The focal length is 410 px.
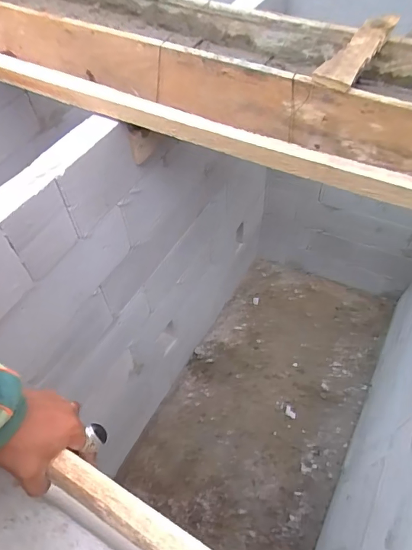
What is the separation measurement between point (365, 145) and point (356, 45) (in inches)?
7.50

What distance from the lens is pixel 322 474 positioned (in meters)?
1.888

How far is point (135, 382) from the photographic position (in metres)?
1.623

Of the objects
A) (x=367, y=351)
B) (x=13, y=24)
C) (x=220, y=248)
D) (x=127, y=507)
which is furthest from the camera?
(x=367, y=351)

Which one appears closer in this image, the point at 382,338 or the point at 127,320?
the point at 127,320

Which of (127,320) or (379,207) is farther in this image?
(379,207)

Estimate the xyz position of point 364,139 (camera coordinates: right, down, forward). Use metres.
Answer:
(0.284, -0.242, 0.729)

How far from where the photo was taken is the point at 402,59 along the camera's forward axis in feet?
2.683

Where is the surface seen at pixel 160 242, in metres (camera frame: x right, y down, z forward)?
(-0.152, -0.107, 1.353)

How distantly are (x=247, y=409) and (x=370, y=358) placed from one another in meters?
0.715

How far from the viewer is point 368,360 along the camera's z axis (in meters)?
2.158

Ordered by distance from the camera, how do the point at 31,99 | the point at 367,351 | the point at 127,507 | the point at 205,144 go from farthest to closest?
the point at 367,351
the point at 31,99
the point at 205,144
the point at 127,507

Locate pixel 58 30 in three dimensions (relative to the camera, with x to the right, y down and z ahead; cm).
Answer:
(-31.8, -52.9, 88.3)

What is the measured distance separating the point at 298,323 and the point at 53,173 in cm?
181.3

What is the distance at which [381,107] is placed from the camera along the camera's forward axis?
2.222 ft

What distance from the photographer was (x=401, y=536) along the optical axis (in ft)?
2.888

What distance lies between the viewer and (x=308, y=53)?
0.854 meters

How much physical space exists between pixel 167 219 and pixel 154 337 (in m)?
0.549

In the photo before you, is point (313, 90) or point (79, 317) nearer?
point (313, 90)

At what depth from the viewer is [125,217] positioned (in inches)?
43.52

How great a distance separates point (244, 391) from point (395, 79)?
162.8 centimetres

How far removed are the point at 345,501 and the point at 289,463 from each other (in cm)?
47.7

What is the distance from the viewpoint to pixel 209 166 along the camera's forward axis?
1382 millimetres
